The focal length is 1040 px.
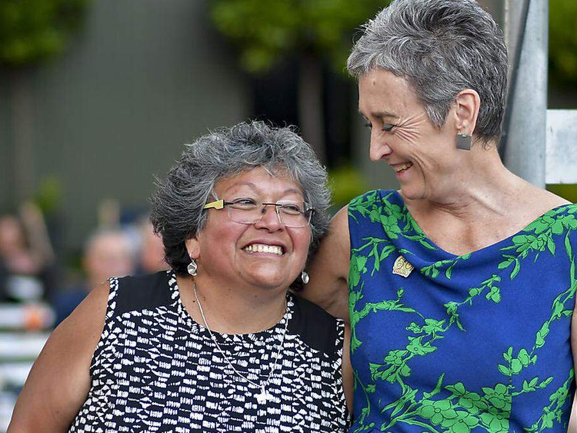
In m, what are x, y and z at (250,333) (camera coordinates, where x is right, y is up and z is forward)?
(-0.09, -0.30, 2.63)

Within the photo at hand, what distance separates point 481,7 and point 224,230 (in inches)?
31.9

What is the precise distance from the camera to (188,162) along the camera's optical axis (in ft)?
8.84

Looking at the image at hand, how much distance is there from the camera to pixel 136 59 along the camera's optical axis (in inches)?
531

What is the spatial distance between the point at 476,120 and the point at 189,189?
799 mm

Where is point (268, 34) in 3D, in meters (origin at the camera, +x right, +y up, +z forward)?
(-0.25, 2.20, 12.60)

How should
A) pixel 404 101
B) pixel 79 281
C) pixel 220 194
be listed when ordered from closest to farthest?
pixel 404 101
pixel 220 194
pixel 79 281

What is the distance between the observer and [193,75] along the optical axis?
13542 millimetres

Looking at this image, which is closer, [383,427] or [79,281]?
[383,427]

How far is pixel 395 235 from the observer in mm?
2396

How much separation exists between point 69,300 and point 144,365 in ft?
10.7

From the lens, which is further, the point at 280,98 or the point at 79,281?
the point at 280,98

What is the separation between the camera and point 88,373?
8.44ft

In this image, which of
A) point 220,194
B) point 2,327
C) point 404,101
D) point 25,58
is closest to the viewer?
point 404,101

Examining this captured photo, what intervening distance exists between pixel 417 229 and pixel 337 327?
1.43 feet

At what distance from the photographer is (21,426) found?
2634 millimetres

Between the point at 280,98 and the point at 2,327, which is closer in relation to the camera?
the point at 2,327

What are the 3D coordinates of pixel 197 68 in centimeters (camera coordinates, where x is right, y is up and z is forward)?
(-119, 194, 1355)

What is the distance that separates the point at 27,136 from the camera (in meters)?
13.2

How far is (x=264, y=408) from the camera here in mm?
2517

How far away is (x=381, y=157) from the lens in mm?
2246

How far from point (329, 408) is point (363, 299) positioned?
0.35m

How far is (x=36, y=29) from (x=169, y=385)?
10557 millimetres
